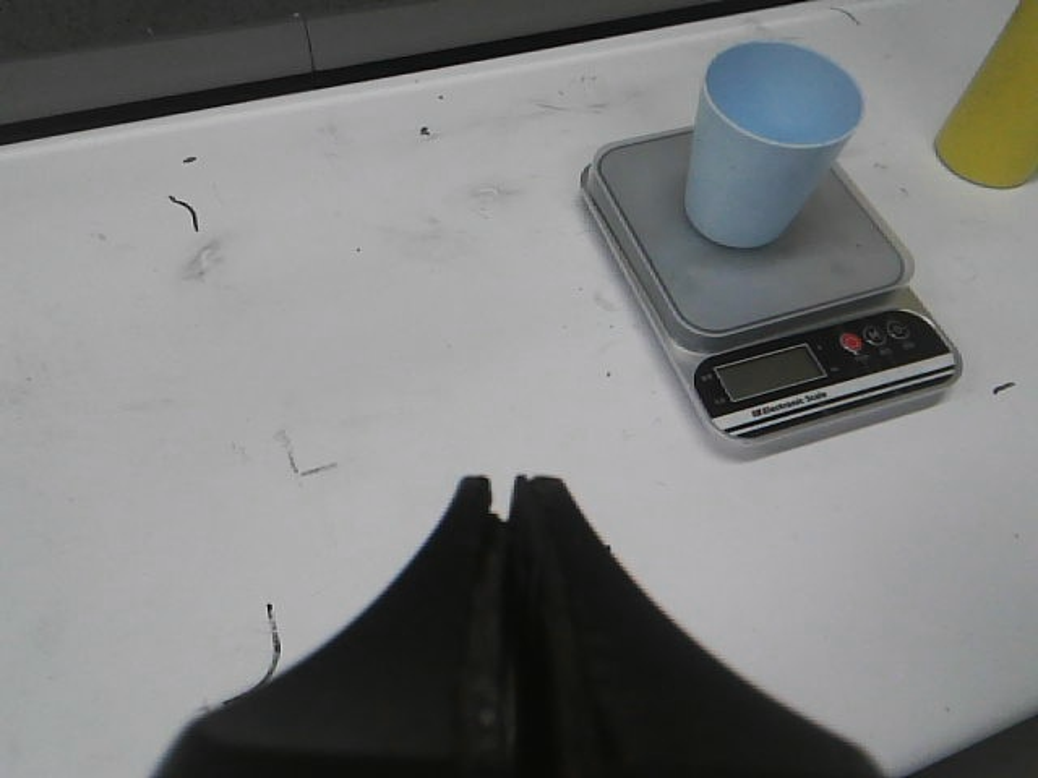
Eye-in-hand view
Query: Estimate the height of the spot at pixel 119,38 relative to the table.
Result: 2.2 in
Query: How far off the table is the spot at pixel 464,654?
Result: 11.0 in
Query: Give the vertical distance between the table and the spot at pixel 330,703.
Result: 11.2 in
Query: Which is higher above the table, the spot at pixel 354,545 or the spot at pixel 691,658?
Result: the spot at pixel 691,658
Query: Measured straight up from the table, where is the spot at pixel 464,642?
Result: 10.9 in
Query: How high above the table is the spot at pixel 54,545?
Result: 0.0 in
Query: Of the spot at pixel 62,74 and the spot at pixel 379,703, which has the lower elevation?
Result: the spot at pixel 62,74
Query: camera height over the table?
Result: 13.9 in
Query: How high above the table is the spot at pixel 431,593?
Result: 10.6 in
